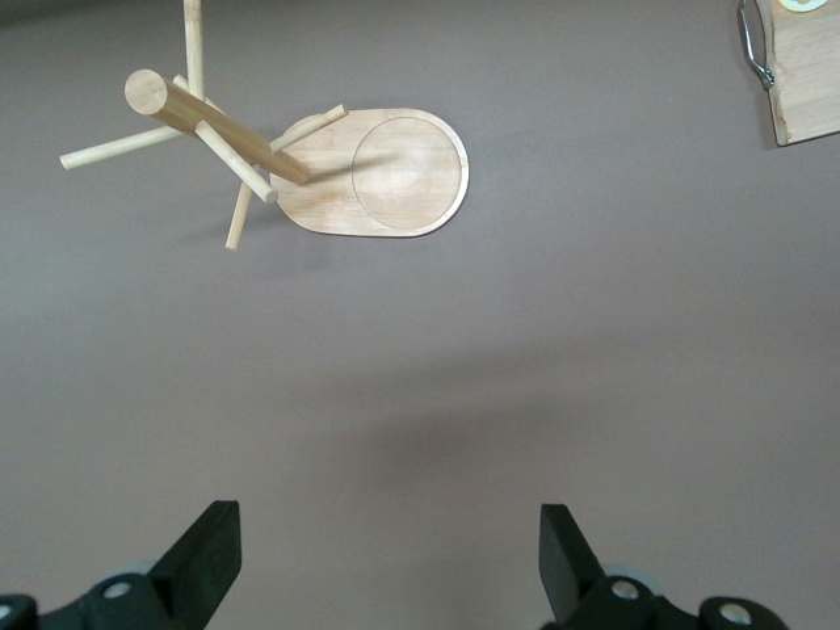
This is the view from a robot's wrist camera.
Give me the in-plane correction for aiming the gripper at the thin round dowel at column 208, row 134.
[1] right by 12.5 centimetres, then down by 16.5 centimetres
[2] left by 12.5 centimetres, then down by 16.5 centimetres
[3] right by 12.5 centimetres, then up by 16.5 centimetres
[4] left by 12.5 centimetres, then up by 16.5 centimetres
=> [4] left by 12.5 centimetres, then up by 16.5 centimetres
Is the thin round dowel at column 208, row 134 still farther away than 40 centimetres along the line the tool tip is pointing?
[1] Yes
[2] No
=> [2] No
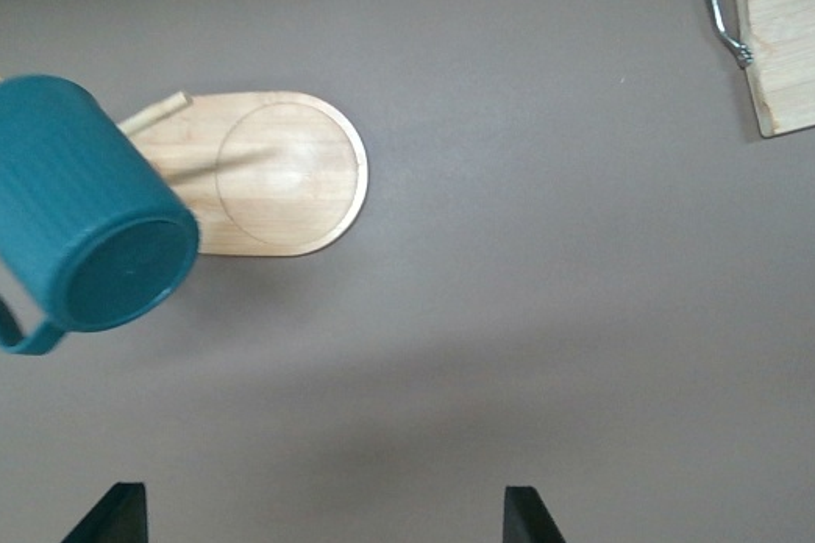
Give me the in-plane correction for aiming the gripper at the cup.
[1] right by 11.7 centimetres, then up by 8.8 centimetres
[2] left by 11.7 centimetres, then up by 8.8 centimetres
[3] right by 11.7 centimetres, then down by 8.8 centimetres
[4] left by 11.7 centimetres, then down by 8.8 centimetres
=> [2] left by 11.7 centimetres, then up by 8.8 centimetres
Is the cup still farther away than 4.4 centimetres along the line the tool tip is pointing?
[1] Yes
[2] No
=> [1] Yes
